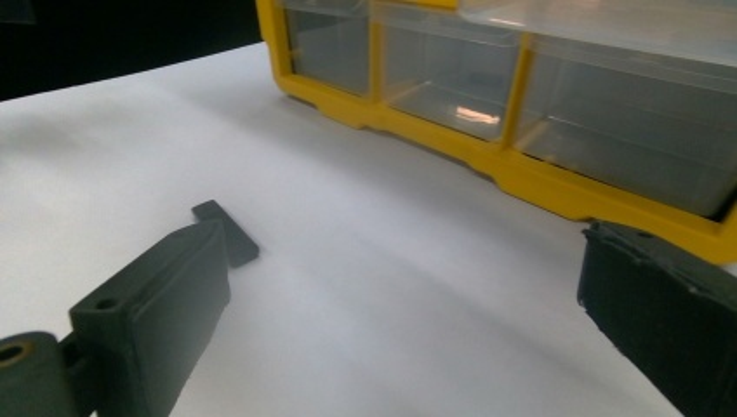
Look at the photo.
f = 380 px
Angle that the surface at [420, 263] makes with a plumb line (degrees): 90
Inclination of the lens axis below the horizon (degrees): 38
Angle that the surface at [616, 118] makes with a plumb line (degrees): 0
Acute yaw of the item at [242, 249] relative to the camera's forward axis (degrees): 39
